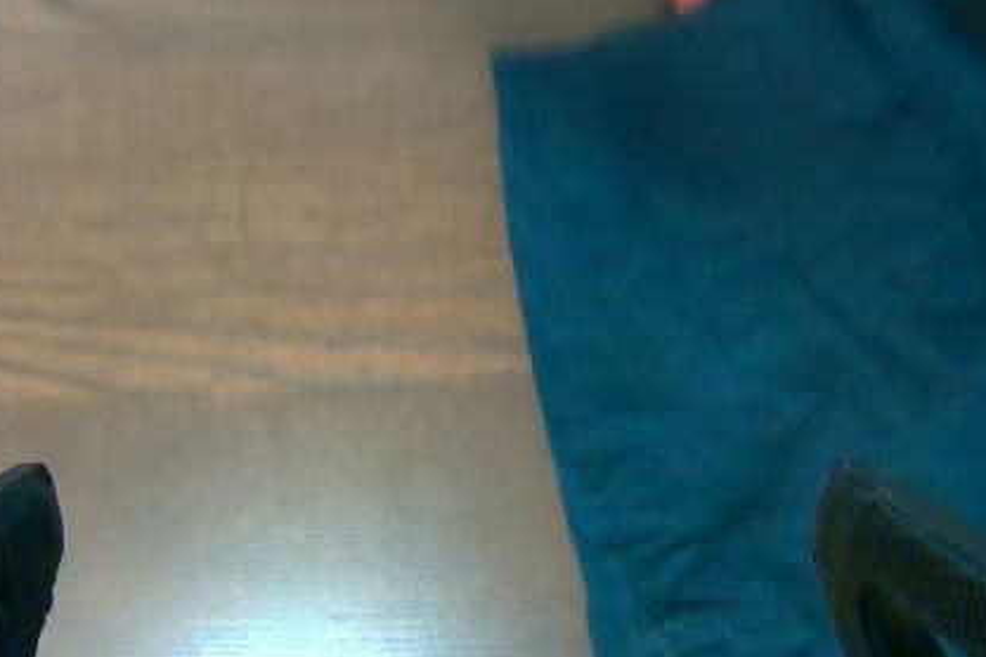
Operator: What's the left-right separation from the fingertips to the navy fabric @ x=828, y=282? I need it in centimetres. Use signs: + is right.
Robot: 18.9
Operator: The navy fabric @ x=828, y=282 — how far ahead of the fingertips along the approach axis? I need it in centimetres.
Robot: 25.6
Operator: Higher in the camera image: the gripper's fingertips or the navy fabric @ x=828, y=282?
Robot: the navy fabric @ x=828, y=282
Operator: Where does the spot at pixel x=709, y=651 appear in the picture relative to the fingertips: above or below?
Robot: below
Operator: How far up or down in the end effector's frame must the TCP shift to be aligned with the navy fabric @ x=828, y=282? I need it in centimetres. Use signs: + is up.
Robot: -9.6
